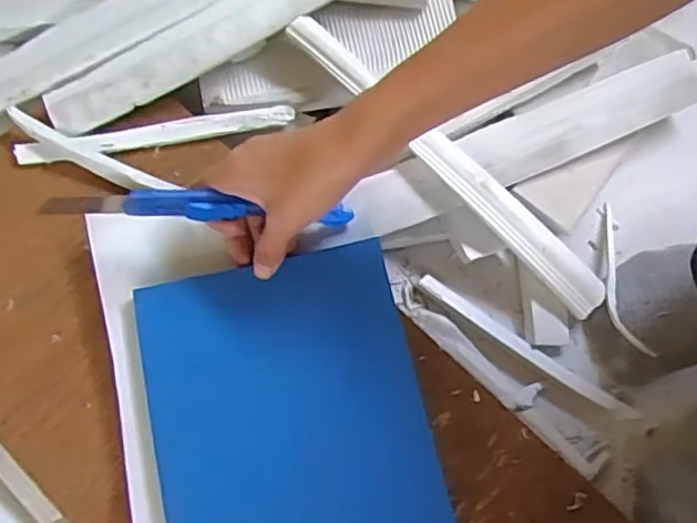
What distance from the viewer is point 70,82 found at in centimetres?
46.7

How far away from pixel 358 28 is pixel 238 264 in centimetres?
19.3

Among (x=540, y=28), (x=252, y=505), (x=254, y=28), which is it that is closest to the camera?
(x=540, y=28)

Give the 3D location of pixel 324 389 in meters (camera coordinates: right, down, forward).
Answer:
(-0.015, 0.078, 0.421)

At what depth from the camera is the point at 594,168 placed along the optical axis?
0.500 meters

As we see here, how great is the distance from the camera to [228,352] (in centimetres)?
41.5

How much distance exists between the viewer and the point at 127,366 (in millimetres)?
412

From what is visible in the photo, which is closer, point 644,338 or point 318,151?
point 318,151

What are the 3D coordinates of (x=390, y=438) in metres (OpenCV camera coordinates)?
(0.026, 0.107, 0.414)

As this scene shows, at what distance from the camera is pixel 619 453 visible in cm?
46.1

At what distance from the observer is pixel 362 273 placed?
428 mm

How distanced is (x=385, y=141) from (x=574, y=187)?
0.207 m

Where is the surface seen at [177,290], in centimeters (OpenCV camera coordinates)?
(-10.1, 1.8, 41.5)

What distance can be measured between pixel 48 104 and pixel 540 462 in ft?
1.288

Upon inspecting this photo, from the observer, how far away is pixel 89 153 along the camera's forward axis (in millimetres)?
463

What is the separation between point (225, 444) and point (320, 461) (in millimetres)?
57

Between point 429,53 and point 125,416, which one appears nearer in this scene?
point 429,53

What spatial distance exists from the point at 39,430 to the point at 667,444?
406 millimetres

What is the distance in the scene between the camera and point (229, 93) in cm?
48.3

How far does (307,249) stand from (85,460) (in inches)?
7.07

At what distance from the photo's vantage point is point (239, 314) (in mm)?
417

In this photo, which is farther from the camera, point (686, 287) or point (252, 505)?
point (686, 287)

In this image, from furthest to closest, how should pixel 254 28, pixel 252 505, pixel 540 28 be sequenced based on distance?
1. pixel 254 28
2. pixel 252 505
3. pixel 540 28
